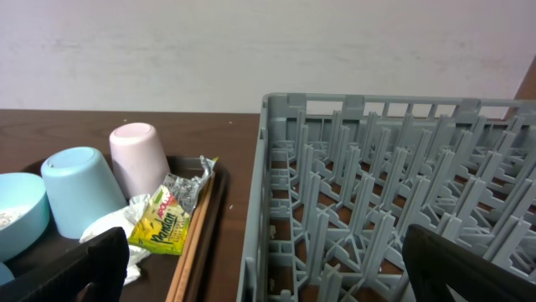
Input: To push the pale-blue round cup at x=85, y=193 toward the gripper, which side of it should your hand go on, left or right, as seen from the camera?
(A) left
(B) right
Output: A
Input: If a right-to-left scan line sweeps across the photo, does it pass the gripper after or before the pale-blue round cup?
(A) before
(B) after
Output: A
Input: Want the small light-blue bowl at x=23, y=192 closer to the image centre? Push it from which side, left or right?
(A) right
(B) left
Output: B
